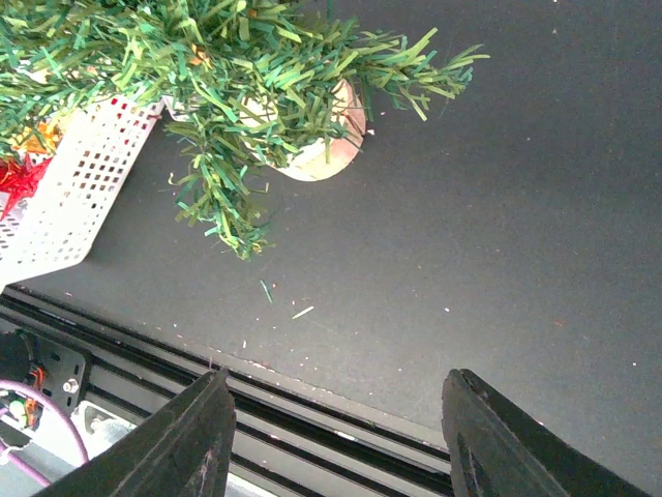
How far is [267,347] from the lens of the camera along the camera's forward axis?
367mm

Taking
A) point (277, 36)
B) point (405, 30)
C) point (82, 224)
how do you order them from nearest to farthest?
point (277, 36), point (405, 30), point (82, 224)

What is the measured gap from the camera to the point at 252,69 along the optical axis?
4.86 inches

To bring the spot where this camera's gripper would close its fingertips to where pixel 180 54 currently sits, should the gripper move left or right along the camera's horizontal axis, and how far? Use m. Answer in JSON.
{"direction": "left", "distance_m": 0.042}

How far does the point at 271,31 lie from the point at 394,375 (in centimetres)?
27.2

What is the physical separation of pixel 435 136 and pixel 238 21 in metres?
0.24

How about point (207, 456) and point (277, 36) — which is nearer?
point (207, 456)

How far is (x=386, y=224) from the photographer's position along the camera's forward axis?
0.34 meters

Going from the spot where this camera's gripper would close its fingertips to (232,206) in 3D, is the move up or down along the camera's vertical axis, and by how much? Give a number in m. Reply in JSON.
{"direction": "up", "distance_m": 0.051}

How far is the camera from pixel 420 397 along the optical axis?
0.32m

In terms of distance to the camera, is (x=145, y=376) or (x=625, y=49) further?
(x=145, y=376)

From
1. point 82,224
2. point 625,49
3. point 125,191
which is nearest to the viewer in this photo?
point 625,49

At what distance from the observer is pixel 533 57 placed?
30.6 cm

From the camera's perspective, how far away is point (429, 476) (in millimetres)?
316

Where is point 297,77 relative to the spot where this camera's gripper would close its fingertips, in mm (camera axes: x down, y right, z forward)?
(-91, -13, 40)

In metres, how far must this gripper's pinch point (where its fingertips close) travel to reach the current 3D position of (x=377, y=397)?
0.25

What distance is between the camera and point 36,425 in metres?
0.45

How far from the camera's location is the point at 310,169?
1.084 feet

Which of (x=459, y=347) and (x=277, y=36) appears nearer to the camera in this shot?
(x=277, y=36)

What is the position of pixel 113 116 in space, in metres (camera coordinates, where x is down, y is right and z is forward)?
(-0.118, -0.189, 0.355)

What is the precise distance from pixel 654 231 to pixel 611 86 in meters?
0.11

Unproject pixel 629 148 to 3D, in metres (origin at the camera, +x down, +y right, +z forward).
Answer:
(-0.071, 0.212, 0.280)

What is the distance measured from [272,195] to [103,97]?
0.18 meters

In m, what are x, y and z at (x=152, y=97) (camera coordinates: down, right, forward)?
(-0.080, -0.092, 0.211)

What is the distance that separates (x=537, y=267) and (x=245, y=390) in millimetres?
272

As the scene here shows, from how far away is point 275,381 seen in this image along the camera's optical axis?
1.198ft

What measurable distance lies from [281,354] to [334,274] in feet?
0.28
